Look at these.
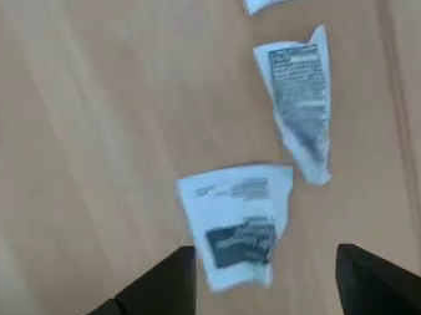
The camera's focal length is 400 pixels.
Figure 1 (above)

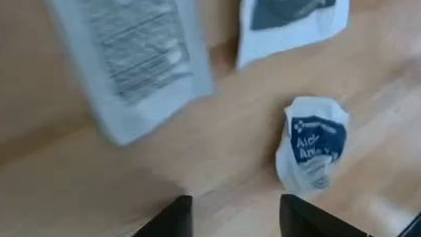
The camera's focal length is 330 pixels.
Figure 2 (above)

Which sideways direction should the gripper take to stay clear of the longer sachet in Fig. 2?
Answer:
Right.
